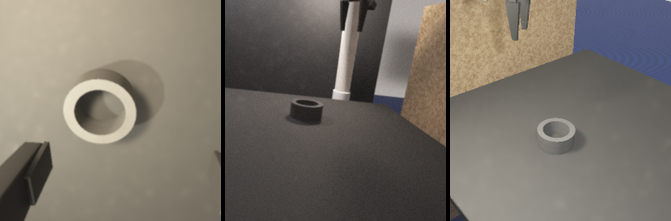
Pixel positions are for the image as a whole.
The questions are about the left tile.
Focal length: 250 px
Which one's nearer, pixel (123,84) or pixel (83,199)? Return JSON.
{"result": "pixel (123,84)"}
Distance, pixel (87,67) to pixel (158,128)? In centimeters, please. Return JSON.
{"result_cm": 15.8}
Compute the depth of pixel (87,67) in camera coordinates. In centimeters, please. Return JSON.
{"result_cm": 39.3}
